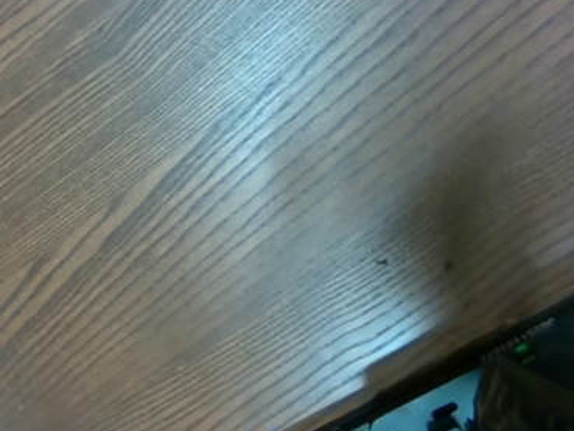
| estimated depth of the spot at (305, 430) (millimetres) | 352 |
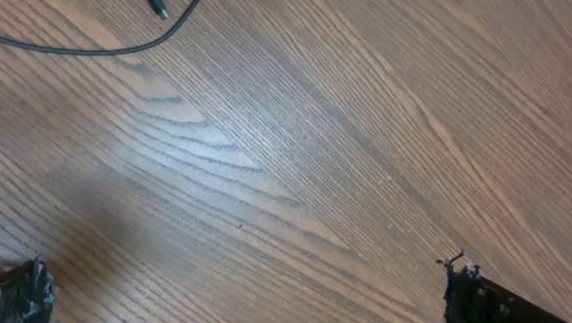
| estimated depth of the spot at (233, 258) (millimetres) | 355 |
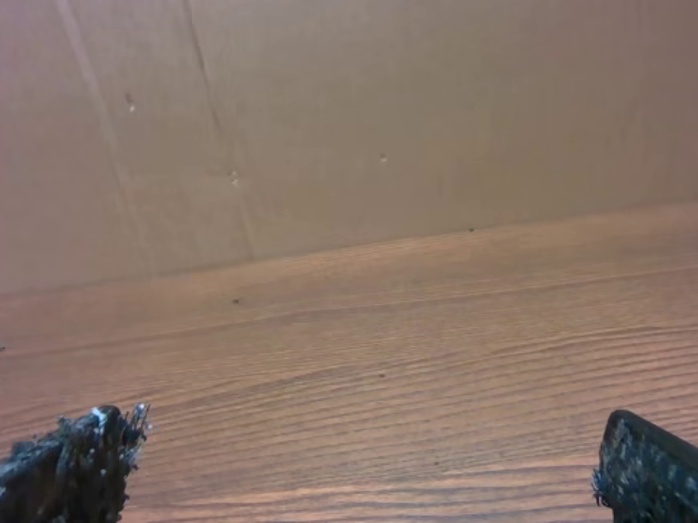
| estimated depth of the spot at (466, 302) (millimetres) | 467 |
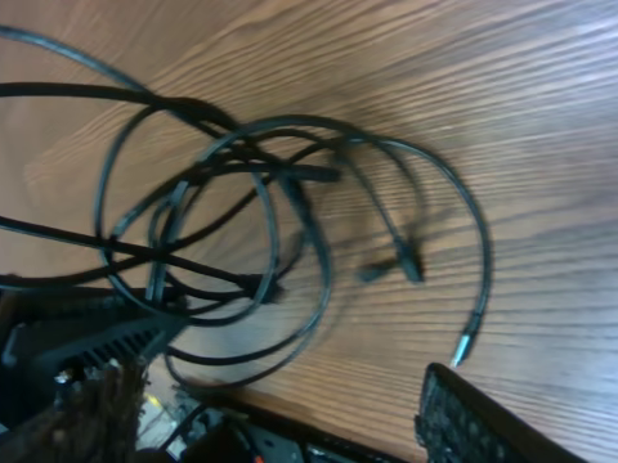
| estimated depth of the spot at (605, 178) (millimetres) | 202 |
